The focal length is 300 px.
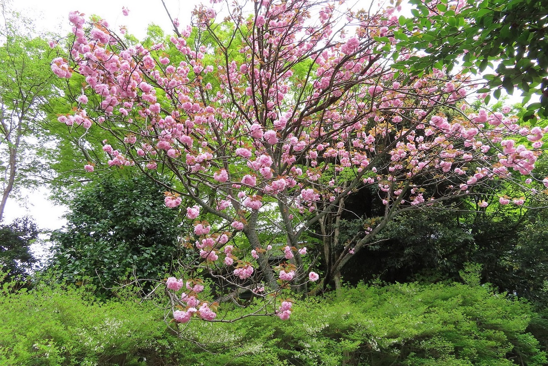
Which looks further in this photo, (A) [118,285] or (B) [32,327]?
(A) [118,285]

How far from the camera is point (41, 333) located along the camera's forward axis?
2.49 metres

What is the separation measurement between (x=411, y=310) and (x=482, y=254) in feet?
10.8

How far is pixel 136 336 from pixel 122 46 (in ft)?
10.2

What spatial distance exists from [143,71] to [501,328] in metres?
6.23

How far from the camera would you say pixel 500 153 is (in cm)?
379

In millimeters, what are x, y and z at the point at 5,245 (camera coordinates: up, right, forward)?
(-2022, -8729, 9625)

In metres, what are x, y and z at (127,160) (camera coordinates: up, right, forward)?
(0.27, -1.79, 3.61)

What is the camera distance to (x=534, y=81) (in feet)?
5.48

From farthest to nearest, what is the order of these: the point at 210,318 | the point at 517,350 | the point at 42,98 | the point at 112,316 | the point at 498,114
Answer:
the point at 42,98 > the point at 517,350 > the point at 498,114 > the point at 112,316 > the point at 210,318

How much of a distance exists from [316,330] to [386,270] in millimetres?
4099

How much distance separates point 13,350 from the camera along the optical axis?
2.14m

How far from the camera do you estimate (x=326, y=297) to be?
5746 mm

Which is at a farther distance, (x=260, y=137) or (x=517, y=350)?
(x=517, y=350)

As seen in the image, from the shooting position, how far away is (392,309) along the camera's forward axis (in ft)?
14.9

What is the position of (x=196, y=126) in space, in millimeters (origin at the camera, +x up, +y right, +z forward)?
(756, -1047, 3980)

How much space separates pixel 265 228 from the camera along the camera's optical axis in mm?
6695

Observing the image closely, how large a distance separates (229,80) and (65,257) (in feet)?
12.0

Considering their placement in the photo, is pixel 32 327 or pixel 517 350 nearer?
pixel 32 327

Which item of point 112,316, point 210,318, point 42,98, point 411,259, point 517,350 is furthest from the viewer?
point 42,98

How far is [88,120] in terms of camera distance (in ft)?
9.09

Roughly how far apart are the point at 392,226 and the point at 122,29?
6.00m

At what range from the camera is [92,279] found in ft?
14.1
